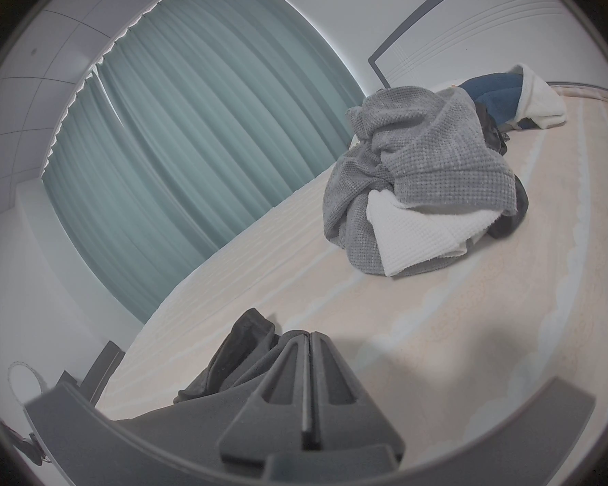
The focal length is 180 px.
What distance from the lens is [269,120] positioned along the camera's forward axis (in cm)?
110.5

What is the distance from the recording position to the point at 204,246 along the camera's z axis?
138.8 centimetres

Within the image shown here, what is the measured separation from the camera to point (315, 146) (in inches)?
47.94

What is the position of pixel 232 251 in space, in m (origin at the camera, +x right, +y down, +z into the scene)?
(-0.307, 0.036, 0.726)

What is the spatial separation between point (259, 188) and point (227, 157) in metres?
0.34

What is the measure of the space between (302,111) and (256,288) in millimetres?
1322

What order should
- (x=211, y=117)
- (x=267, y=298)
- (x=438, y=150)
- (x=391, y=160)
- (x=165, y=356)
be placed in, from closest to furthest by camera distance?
(x=438, y=150)
(x=391, y=160)
(x=267, y=298)
(x=165, y=356)
(x=211, y=117)

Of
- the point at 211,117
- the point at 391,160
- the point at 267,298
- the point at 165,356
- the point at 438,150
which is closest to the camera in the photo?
the point at 438,150

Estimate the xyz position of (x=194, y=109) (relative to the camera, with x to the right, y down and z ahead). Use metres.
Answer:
(-0.808, -0.985, 0.985)

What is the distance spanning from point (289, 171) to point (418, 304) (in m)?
1.30

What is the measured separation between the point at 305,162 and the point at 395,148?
48.51 inches

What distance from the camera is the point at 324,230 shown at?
0.812ft

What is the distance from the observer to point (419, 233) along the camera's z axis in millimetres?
113

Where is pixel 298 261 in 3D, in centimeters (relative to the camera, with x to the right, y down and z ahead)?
(-0.9, 2.9, 27.5)

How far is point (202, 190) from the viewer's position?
1.23 m

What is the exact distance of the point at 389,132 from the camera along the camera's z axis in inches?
5.43

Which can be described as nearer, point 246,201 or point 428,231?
point 428,231

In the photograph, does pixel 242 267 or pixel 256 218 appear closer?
pixel 242 267

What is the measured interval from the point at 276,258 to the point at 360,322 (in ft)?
0.77

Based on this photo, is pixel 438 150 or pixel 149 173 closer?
pixel 438 150

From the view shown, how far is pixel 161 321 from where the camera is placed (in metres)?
0.58

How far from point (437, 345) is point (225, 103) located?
5.087 ft

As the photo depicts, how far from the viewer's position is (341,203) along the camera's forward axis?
207 millimetres
